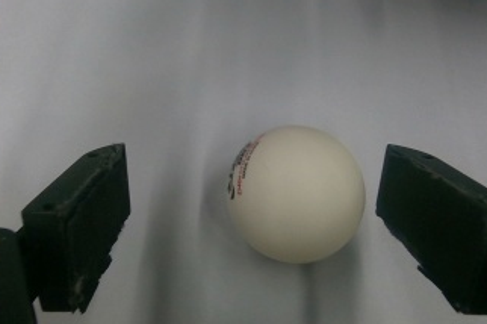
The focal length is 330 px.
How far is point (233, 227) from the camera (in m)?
0.117
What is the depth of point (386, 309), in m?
0.106
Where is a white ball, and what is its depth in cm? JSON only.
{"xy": [297, 194], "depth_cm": 8.2}
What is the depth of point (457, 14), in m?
0.152
